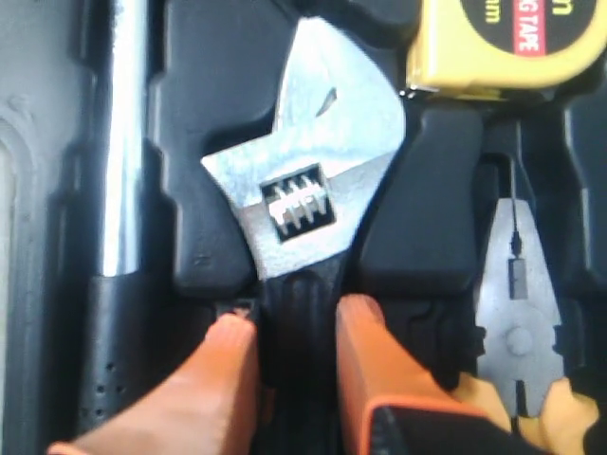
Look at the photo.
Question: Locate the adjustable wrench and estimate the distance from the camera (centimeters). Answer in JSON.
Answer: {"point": [303, 190], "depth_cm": 11.1}

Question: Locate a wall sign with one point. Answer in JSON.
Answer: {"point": null}

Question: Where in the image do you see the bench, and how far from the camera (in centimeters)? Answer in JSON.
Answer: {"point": null, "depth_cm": null}

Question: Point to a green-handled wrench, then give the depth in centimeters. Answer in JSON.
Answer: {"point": null, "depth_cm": null}

